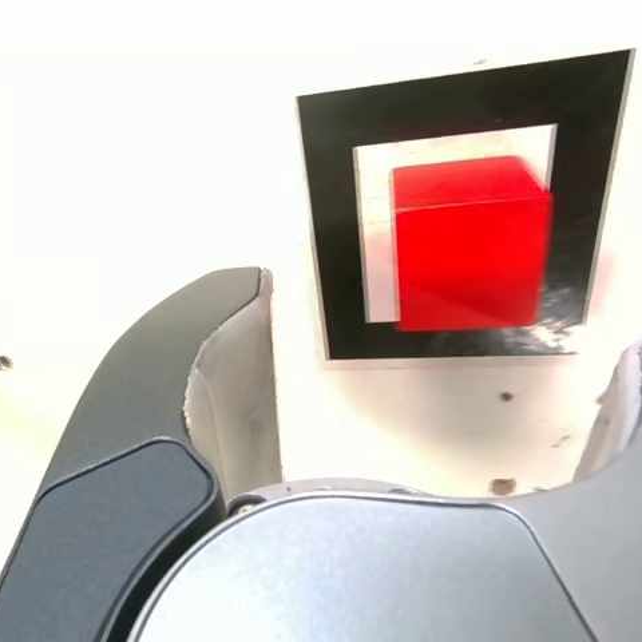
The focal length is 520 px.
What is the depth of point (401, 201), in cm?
15.0
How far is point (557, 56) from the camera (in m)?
0.151
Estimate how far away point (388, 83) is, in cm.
16.3
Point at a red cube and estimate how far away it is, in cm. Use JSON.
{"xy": [471, 220], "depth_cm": 14.1}
